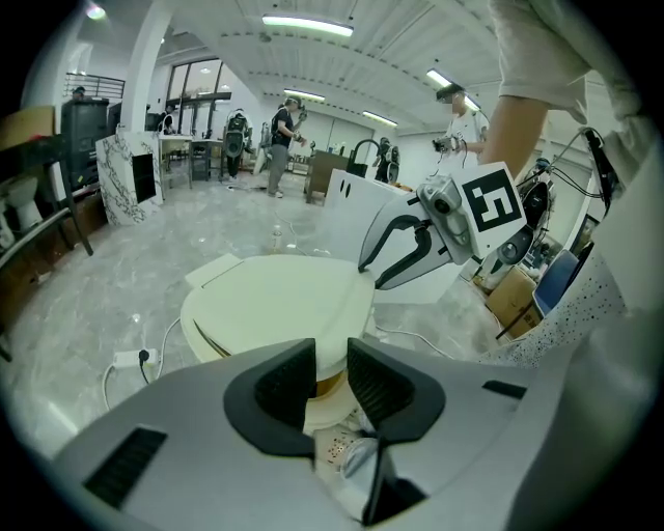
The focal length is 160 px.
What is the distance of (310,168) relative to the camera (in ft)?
6.989

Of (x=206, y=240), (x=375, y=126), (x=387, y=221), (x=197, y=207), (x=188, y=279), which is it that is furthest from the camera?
(x=375, y=126)

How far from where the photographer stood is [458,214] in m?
0.138

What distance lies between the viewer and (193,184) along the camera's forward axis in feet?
6.809

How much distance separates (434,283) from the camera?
0.881 meters

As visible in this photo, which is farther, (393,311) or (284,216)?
(284,216)

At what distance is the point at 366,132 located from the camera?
172.25 inches

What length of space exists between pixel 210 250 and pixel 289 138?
1.880m

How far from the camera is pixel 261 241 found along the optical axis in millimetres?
1117

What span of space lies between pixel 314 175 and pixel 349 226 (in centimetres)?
142.7

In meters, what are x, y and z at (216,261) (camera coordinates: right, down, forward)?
(-0.214, -0.003, 0.260)

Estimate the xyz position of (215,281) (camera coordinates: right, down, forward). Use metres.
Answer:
(-0.179, 0.028, 0.215)

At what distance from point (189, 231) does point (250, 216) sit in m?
0.593

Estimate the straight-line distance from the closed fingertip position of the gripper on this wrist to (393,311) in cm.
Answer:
85.3

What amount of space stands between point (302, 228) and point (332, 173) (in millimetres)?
812

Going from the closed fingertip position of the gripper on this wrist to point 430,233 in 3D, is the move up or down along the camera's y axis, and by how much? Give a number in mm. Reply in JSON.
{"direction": "up", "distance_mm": 89}

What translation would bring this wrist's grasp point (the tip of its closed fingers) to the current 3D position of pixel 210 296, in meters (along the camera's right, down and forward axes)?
(-0.154, -0.013, 0.055)

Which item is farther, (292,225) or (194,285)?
(292,225)

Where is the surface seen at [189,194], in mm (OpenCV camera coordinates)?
(-1922, -947, 1635)

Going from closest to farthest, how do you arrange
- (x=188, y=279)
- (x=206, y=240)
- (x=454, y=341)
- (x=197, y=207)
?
(x=188, y=279) → (x=454, y=341) → (x=206, y=240) → (x=197, y=207)

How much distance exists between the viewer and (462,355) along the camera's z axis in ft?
2.155

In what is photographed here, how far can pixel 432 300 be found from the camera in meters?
0.972

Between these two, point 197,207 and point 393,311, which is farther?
point 197,207

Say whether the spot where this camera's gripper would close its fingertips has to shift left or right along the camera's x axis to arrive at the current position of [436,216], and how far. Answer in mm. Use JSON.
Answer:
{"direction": "right", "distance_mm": 113}

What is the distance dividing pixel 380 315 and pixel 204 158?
367.0 centimetres

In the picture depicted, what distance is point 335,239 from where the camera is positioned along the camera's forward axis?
1319 mm

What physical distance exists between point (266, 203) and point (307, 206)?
0.556 meters
